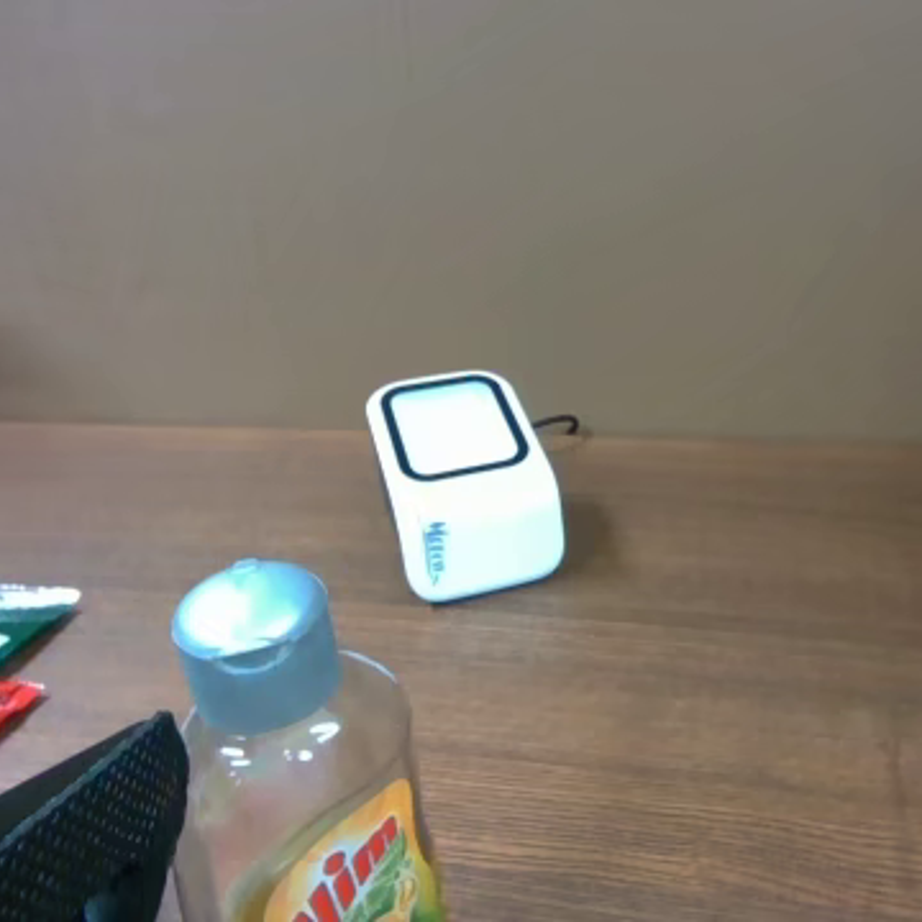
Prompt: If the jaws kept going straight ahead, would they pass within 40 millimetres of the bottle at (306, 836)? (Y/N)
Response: N

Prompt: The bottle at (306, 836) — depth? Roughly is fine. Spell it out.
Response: One hundred eighty millimetres

